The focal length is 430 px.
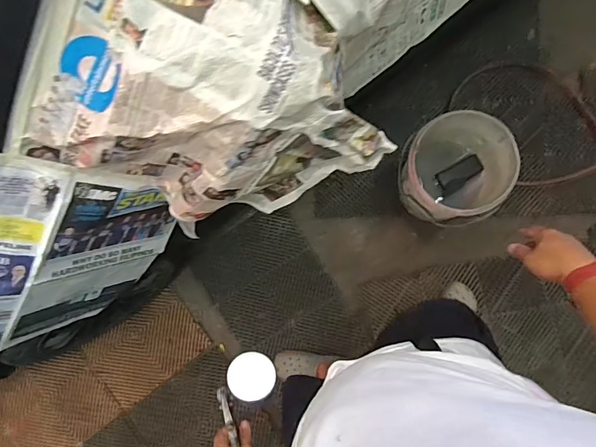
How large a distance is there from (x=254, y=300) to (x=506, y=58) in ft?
4.10

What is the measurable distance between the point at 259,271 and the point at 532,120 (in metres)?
1.10

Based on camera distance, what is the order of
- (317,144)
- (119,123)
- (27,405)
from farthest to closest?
(27,405) > (317,144) > (119,123)

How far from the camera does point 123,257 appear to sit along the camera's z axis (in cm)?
92.8

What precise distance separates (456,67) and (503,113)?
0.762 ft

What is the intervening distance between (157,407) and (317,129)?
4.154 ft

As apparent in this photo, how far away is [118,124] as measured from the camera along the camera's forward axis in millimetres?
555

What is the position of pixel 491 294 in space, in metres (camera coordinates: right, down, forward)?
(0.662, 0.250, 1.501)

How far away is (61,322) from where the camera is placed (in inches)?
38.85

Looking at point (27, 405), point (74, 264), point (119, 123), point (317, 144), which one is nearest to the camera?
point (119, 123)

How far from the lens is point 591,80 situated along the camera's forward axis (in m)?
1.60

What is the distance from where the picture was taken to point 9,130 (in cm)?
56.3

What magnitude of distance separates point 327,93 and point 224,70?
133 mm

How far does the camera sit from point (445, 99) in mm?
1616

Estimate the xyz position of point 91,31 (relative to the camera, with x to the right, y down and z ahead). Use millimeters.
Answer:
(-256, -233, 525)

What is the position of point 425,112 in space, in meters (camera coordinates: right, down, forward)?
(0.458, -0.399, 1.623)

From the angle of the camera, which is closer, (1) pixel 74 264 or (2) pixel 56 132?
(2) pixel 56 132

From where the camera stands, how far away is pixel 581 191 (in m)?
1.54

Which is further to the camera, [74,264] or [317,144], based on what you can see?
[74,264]

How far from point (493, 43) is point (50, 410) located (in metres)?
2.05

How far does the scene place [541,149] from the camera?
61.58 inches

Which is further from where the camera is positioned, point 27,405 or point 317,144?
point 27,405

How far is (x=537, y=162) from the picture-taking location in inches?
61.69
